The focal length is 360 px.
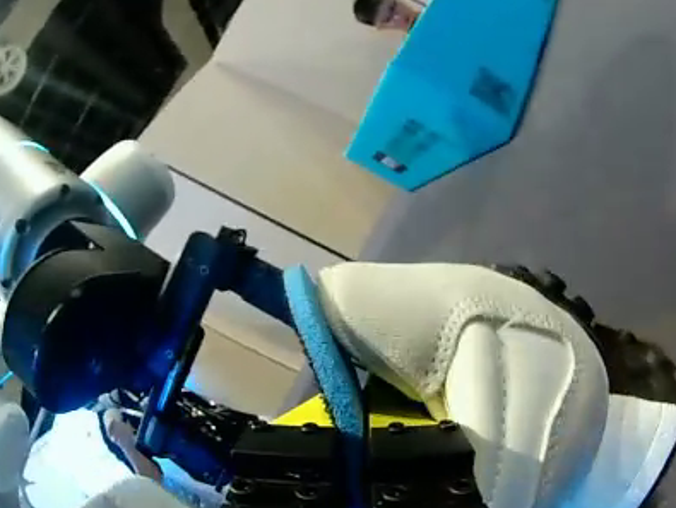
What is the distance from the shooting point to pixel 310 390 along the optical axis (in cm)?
63.7

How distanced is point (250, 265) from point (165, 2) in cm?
533.3

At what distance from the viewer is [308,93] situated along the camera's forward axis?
179.2 cm

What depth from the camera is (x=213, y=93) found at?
1.71 m

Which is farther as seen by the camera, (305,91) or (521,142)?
(305,91)

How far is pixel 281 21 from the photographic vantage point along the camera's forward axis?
5.472 feet

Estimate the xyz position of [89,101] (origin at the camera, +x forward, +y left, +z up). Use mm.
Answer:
(3720, 3393, 2056)

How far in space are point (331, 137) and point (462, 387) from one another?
1.81 meters

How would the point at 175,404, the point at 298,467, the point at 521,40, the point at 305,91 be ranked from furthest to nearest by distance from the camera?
the point at 305,91 > the point at 521,40 > the point at 175,404 > the point at 298,467

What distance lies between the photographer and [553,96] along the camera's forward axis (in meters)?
0.26

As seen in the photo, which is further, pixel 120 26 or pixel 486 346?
pixel 120 26

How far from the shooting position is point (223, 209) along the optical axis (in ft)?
5.27

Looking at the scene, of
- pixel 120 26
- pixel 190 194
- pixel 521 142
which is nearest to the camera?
pixel 521 142

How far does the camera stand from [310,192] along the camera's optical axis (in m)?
1.69

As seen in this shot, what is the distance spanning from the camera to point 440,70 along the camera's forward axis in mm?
309

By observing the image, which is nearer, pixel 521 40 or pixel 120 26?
pixel 521 40

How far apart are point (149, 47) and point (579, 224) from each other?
5.50 metres

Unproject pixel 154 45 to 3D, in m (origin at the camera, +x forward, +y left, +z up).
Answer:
(3.991, 2.621, 2.935)

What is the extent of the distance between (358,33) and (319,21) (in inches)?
8.93

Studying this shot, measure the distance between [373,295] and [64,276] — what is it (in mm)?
111

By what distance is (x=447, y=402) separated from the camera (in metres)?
0.09

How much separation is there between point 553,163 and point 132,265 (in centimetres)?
27.5

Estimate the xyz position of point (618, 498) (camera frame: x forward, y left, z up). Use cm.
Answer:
(6.6, -8.6, -7.7)
